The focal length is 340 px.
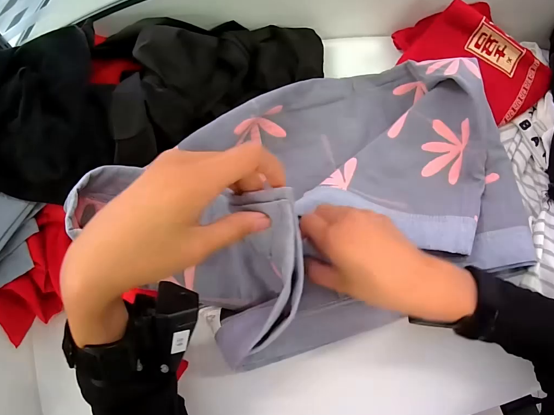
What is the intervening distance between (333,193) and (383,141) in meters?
0.086

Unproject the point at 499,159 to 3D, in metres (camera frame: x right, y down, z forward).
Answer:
(0.234, -0.059, 0.300)

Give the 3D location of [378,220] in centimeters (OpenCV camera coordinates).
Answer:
(7.9, 0.9, 25.4)

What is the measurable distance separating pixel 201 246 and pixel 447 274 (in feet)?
0.578

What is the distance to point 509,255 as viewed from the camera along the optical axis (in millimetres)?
267

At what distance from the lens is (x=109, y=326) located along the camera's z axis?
164 millimetres

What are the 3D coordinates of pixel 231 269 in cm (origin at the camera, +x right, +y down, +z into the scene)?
(-3.9, 5.2, 27.9)

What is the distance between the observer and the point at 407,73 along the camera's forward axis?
0.372 meters

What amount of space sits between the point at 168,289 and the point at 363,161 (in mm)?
232

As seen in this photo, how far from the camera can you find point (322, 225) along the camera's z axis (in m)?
0.264

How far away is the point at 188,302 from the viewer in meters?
0.208

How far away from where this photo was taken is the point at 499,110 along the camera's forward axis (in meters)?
0.331

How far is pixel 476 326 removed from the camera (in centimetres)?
21.1

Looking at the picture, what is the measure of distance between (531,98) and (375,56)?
0.691ft

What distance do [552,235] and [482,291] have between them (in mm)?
161

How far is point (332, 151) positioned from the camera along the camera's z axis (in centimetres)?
36.1

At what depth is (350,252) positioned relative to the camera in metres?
0.239
